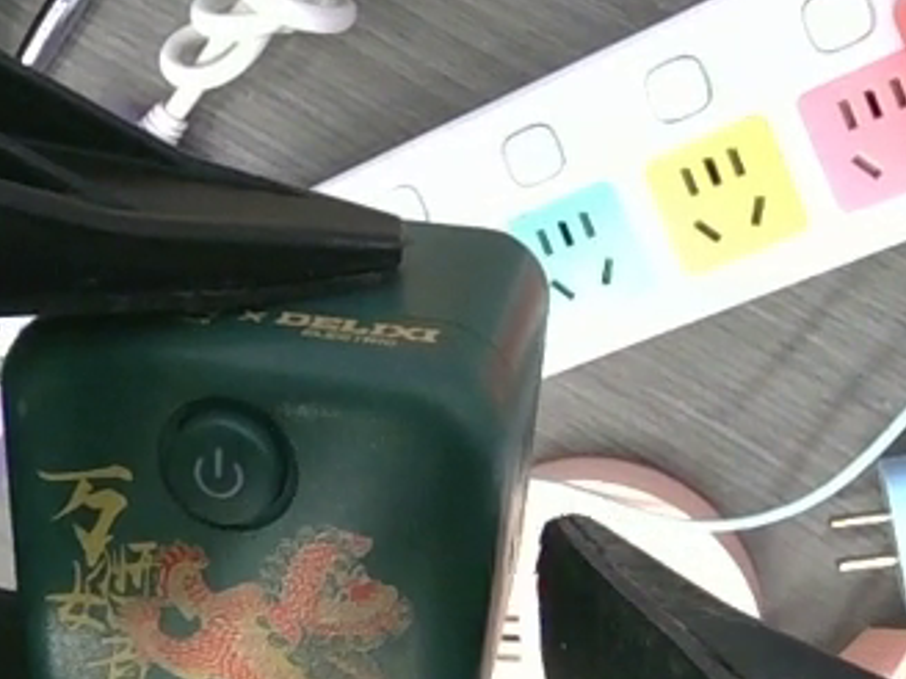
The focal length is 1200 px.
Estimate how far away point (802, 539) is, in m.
0.355
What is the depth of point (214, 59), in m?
0.369
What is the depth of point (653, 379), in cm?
36.3
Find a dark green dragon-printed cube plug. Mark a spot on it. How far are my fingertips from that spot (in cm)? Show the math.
Where the fingertips would meet: at (252, 525), depth ≈ 14.9 cm
Dark green dragon-printed cube plug: at (274, 454), depth ≈ 12.3 cm
Forward = object depth − fingertip depth = 12.3 − 14.9 = -2.6 cm
Right of the fingertips ≈ 0.3 cm
Down from the fingertips ≈ -1.0 cm
Total distance = √(forward² + right² + down²) = √((-2.6)² + 0.3² + (-1.0)²) = 2.8 cm
